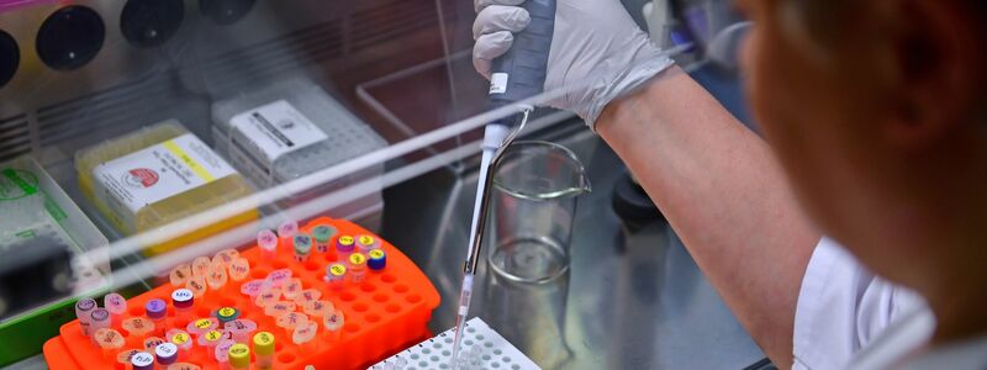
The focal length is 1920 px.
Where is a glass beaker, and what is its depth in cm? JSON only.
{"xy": [534, 211], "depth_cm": 122.5}
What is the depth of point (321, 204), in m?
1.222
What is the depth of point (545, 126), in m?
1.335
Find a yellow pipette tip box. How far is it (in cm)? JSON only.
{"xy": [161, 183], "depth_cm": 117.7}
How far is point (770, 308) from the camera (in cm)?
106.3
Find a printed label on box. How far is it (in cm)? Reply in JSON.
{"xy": [159, 173], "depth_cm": 118.5}
